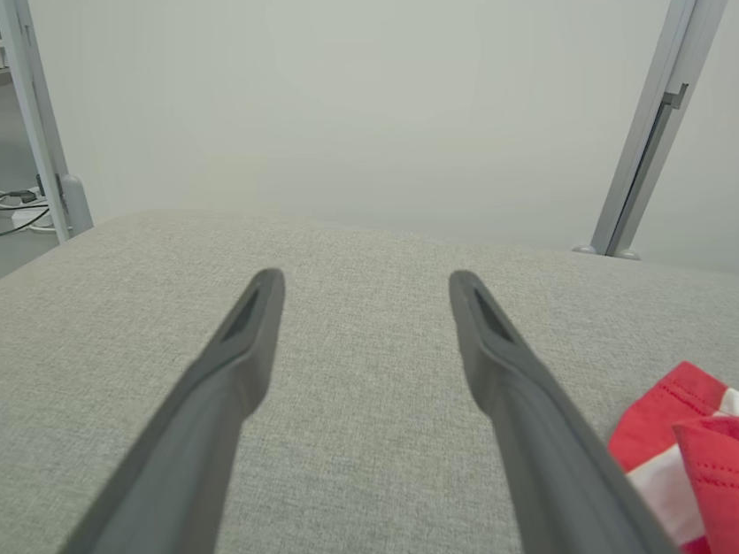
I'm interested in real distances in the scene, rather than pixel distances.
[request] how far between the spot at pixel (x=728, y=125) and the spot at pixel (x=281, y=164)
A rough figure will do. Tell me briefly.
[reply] Roughly 0.68 metres in a straight line.
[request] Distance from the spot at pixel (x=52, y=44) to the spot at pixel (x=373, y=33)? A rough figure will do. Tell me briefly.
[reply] Straight line: 0.56 metres.
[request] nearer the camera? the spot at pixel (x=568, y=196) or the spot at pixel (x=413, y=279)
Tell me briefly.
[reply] That's the spot at pixel (x=413, y=279).
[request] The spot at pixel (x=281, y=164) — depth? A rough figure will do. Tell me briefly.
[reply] It's roughly 0.74 metres from the lens.
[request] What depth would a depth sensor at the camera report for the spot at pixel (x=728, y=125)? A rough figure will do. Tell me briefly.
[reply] Looks like 0.57 metres.
